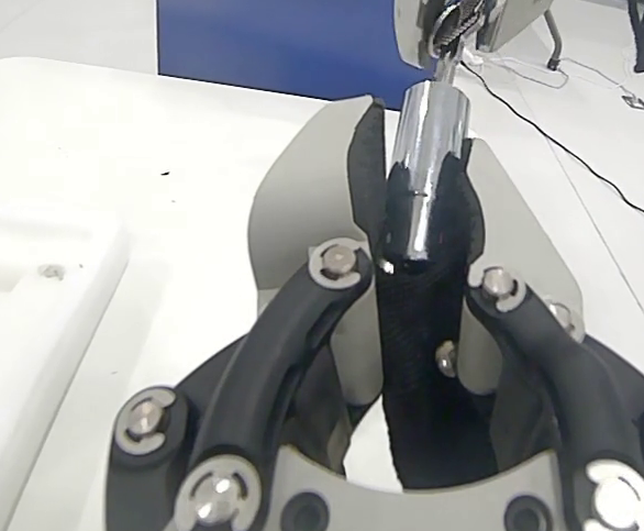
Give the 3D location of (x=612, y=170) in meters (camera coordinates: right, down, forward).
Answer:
(1.091, -0.333, 1.818)

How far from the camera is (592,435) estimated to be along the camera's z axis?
0.225 feet

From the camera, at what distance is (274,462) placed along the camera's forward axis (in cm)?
7.3

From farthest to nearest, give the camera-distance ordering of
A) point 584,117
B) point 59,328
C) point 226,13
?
point 584,117 → point 226,13 → point 59,328

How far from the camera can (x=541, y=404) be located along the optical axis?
0.256 feet

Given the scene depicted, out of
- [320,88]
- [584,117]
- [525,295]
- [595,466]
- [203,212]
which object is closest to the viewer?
[595,466]

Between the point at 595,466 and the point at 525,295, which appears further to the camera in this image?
the point at 525,295

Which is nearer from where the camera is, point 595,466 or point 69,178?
point 595,466

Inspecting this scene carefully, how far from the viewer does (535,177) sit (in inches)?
67.65

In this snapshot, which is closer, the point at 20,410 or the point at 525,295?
the point at 525,295

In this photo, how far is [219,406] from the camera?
76mm

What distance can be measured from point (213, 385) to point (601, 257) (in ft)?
5.299

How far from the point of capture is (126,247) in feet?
1.427

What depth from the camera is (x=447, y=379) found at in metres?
0.113

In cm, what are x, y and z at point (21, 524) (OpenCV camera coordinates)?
(-15.2, 13.0, 31.9)

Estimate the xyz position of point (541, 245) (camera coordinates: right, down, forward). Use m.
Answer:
(0.041, -0.003, 0.095)

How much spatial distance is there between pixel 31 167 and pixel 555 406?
53.9 cm

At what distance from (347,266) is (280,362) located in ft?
0.065

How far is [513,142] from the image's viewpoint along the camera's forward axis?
1.867 meters

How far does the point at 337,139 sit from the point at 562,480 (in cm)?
7.6

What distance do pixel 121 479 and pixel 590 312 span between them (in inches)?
56.53

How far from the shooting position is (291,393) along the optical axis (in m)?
0.085

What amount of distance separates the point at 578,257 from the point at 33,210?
4.600 feet
